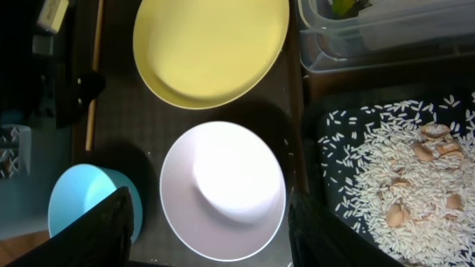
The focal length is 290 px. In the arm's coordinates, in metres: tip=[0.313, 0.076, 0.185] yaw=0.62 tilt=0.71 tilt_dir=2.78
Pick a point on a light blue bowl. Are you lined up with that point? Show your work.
Light blue bowl: pixel (88, 182)
Going straight down, the gripper lands at: (297, 172)
Gap right in the image ≈ -0.250 m
Gap up in the image ≈ -0.021 m
Image right, in the arm's axes = (cos(yaw), sin(yaw)) = (cos(0.62), sin(0.62)) = (0.814, 0.581)
Image up, in the arm's axes = (-sin(yaw), cos(yaw)) = (-0.581, 0.814)
Move = gap right × image right + gap up × image up = -0.250 × (0.814, 0.581) + (-0.021) × (-0.581, 0.814) = (-0.191, -0.162) m
Target = tip + move = (0.313, 0.076) + (-0.191, -0.162) = (0.122, -0.086) m
Distance to move = √((-0.191)² + (-0.162)²) = 0.250 m
Lined up (within 0.02 m)? 0.250 ≥ 0.02, so no
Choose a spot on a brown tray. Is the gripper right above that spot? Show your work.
Brown tray: pixel (141, 123)
Going straight down, the gripper lands at: (297, 172)
Gap right in the image ≈ -0.184 m
Gap up in the image ≈ 0.052 m
Image right, in the arm's axes = (cos(yaw), sin(yaw)) = (cos(0.62), sin(0.62)) = (0.814, 0.581)
Image up, in the arm's axes = (-sin(yaw), cos(yaw)) = (-0.581, 0.814)
Move = gap right × image right + gap up × image up = -0.184 × (0.814, 0.581) + 0.052 × (-0.581, 0.814) = (-0.180, -0.065) m
Target = tip + move = (0.313, 0.076) + (-0.180, -0.065) = (0.133, 0.011) m
Distance to move = √((-0.180)² + (-0.065)²) = 0.191 m
Lined up (within 0.02 m)? 0.191 ≥ 0.02, so no
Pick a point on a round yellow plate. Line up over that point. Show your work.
Round yellow plate: pixel (211, 26)
Going straight down, the gripper lands at: (297, 172)
Gap right in the image ≈ -0.088 m
Gap up in the image ≈ 0.160 m
Image right, in the arm's axes = (cos(yaw), sin(yaw)) = (cos(0.62), sin(0.62)) = (0.814, 0.581)
Image up, in the arm's axes = (-sin(yaw), cos(yaw)) = (-0.581, 0.814)
Move = gap right × image right + gap up × image up = -0.088 × (0.814, 0.581) + 0.160 × (-0.581, 0.814) = (-0.165, 0.079) m
Target = tip + move = (0.313, 0.076) + (-0.165, 0.079) = (0.148, 0.155) m
Distance to move = √((-0.165)² + 0.079²) = 0.183 m
Already lined up (within 0.02 m)? 0.183 ≥ 0.02, so no
